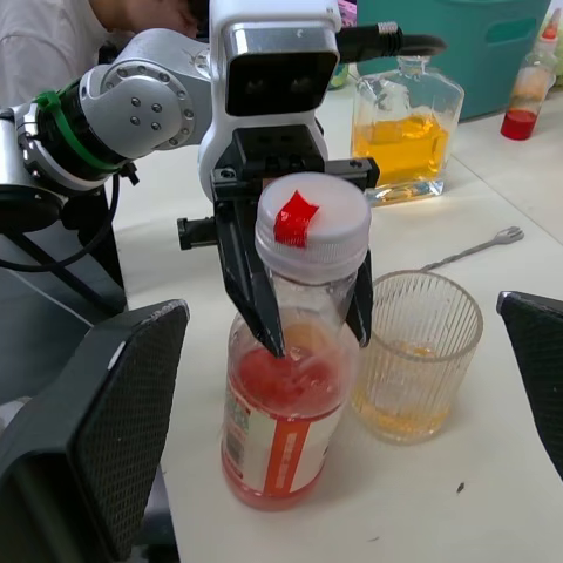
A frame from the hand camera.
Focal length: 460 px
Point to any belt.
belt not visible
Point to any cap, then give the depth in inches.
[311, 224], 5.5 inches
